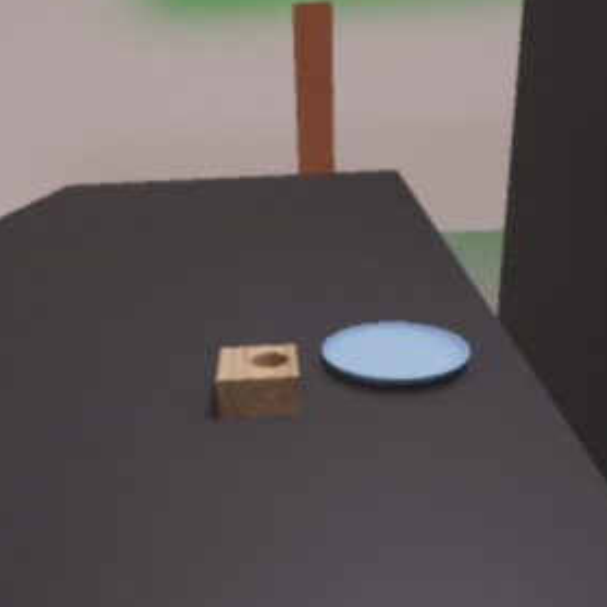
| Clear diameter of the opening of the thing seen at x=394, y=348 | 12.7 centimeters |
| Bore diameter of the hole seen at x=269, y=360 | 3.2 centimeters |
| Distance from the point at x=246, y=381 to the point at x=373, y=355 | 15.9 centimeters |
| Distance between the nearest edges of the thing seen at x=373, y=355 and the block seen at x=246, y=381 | 3.0 centimeters |
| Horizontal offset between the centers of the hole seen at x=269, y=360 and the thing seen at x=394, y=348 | 12.8 centimeters |
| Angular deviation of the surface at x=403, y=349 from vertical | 88° |
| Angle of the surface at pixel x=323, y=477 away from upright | 90° |
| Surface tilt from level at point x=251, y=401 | 90° |
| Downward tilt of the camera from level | 19° |
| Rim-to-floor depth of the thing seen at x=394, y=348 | 1.2 centimeters |
